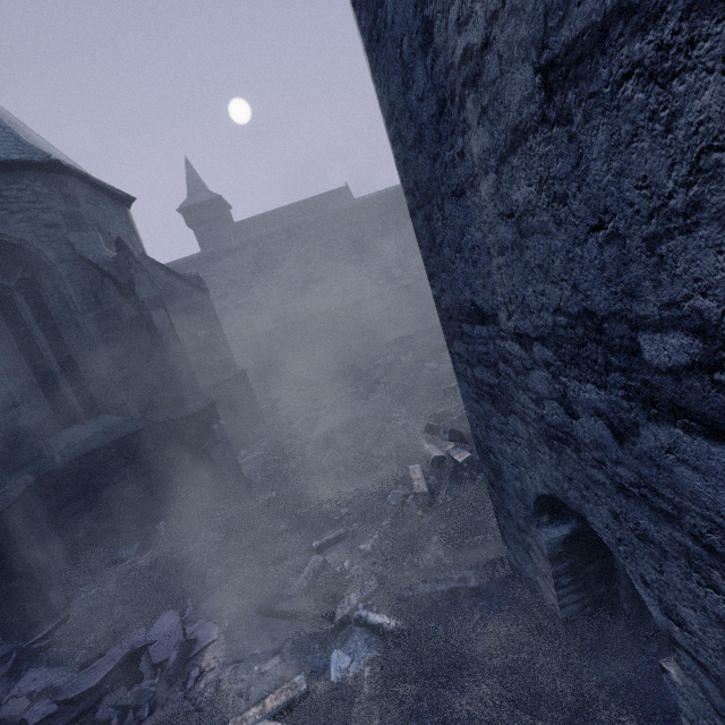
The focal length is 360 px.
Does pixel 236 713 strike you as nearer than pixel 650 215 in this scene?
No

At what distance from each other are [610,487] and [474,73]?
2.11 meters

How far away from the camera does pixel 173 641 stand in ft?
15.0

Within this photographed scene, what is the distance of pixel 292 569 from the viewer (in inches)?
211

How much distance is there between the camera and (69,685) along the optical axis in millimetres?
4012

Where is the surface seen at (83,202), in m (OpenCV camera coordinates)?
(-5.62, -3.22, 7.29)

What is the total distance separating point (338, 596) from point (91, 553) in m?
5.15

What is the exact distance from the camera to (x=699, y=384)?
113 centimetres

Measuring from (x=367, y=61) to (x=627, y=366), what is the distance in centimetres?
331

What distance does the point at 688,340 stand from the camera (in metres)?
1.12

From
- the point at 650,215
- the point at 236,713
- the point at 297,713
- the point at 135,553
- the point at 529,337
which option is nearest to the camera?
the point at 650,215

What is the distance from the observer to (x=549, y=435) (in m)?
2.20

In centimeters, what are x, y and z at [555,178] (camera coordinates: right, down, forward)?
(77, -73, 144)

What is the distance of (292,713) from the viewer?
3.49 meters

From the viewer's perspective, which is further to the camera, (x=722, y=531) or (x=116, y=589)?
(x=116, y=589)

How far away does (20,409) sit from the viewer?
6.25 meters

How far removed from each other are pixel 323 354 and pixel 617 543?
19.1 metres

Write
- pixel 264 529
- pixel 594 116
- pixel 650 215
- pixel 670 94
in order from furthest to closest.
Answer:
pixel 264 529, pixel 594 116, pixel 650 215, pixel 670 94

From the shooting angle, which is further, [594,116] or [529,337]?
[529,337]

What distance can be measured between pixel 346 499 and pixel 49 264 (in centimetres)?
694

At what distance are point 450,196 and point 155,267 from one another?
9.61 meters

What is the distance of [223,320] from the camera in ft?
68.3

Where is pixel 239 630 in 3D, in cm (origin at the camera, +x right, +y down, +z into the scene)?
(-156, 340, 460)
